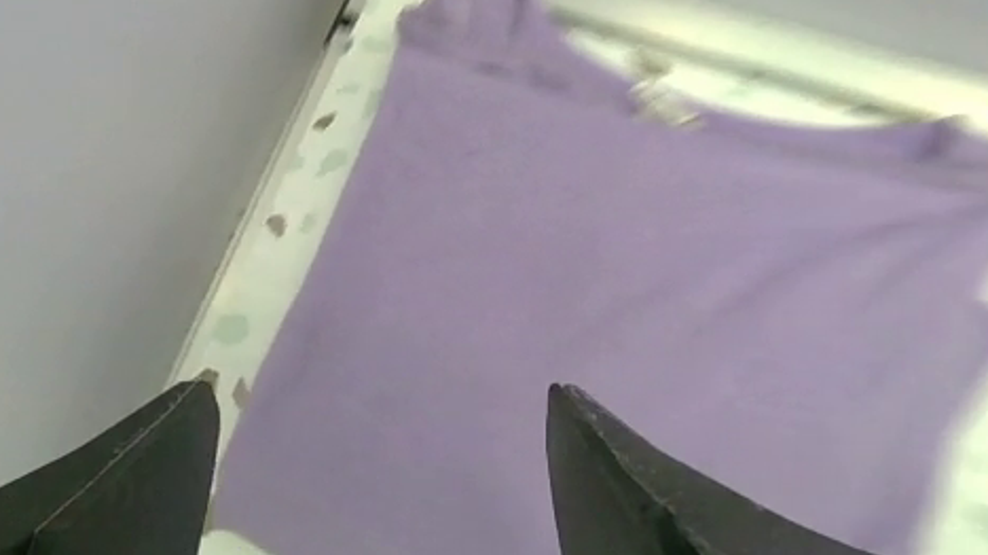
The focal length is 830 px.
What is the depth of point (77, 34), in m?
0.29
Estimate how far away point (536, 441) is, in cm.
33.0
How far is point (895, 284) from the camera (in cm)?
31.7
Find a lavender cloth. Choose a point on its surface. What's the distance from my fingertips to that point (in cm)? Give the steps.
Where the fingertips would meet: pixel (378, 402), depth: about 14.8 cm
Lavender cloth: pixel (756, 284), depth: about 32.8 cm
Forward = object depth - fingertip depth = 32.8 - 14.8 = 18.0 cm
Right of the fingertips: about 14.1 cm
Down from the fingertips: about -1.7 cm
Total distance = sqrt(forward^2 + right^2 + down^2) = sqrt(18.0^2 + 14.1^2 + (-1.7)^2) = 22.9 cm
